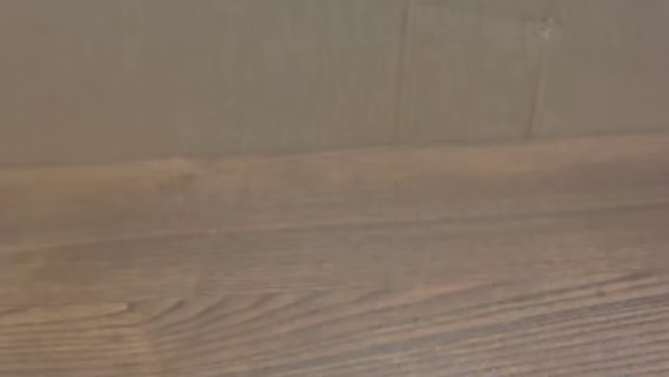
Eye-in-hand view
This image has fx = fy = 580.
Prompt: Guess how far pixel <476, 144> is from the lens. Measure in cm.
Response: Around 63.9 cm.

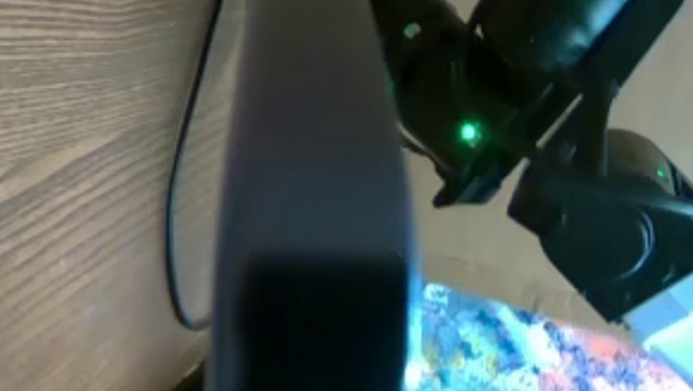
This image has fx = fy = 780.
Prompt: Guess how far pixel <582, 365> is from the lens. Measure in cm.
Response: Around 103.3 cm.

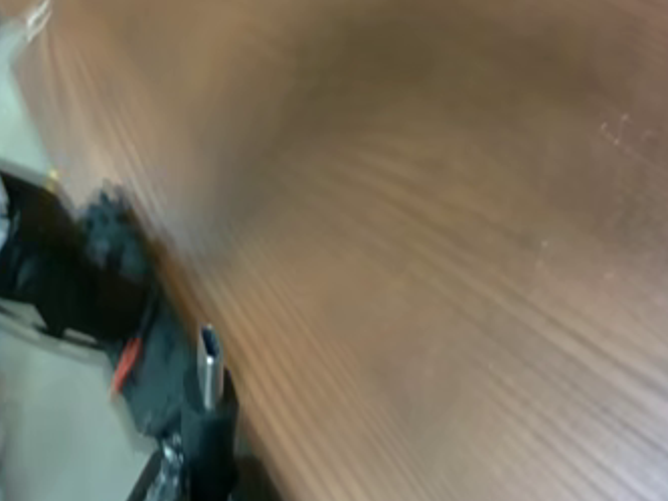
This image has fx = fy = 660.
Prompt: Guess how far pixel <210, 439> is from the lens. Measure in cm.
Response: Around 8.4 cm.

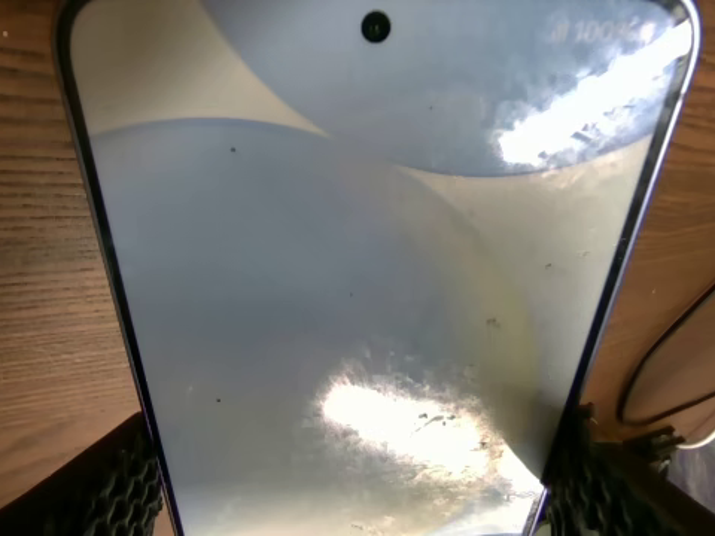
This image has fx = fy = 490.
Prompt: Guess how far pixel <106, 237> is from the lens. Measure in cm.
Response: Around 6.8 cm.

